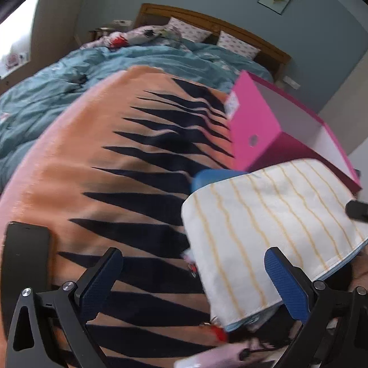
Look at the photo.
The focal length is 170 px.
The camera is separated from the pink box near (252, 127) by 24cm.
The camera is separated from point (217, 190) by 18cm.
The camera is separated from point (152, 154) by 23cm.
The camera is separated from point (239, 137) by 28cm.
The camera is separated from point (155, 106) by 30cm.
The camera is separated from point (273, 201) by 16cm.
